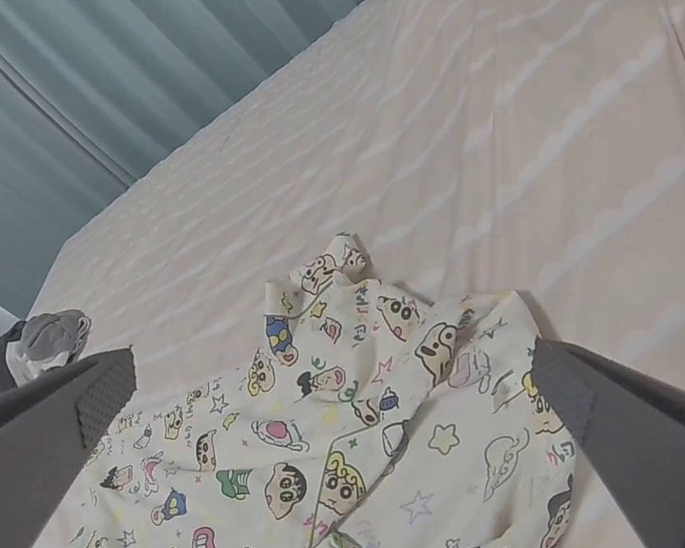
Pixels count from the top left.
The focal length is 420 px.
[INFO] the spot at (264, 442) depth value: 0.415m.
[INFO] the spot at (247, 111)-to-spot at (200, 103) depth gap: 0.443m.
[INFO] depth reading for the spot at (185, 51): 1.332m.
[INFO] the spot at (391, 69)-the spot at (647, 333) closer to camera: The spot at (647, 333).
[INFO] camera-to-spot at (564, 270) distance: 0.297m.
